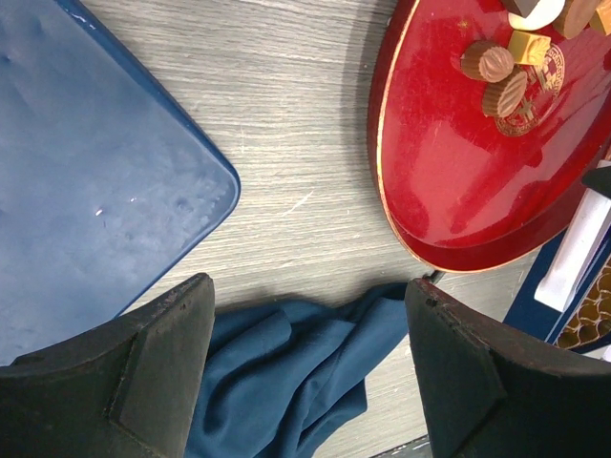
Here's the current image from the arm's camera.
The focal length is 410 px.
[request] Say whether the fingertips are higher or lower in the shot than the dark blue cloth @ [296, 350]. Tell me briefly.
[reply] The fingertips are higher in the shot.
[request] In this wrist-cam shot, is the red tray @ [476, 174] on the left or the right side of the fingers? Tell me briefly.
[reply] Right, that's it.
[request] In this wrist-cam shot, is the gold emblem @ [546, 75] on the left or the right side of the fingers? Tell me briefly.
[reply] Right, that's it.
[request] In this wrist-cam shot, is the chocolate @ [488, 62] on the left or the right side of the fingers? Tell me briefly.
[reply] Right, that's it.
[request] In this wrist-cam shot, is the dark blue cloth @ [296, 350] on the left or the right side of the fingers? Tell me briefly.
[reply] Left, that's it.
